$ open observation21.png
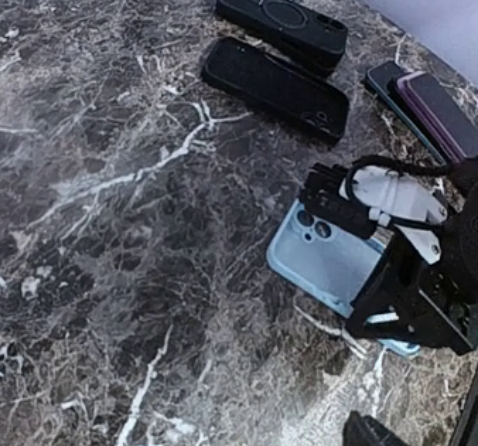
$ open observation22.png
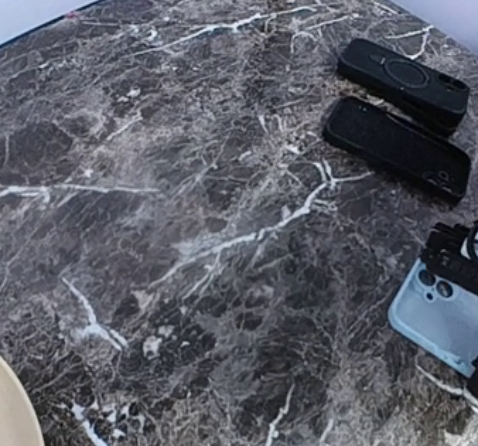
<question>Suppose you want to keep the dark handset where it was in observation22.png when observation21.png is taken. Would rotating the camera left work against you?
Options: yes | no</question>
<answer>no</answer>
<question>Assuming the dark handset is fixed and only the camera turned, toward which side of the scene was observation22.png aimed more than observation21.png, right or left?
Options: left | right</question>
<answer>left</answer>
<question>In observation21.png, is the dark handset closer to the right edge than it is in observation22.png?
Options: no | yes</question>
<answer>no</answer>
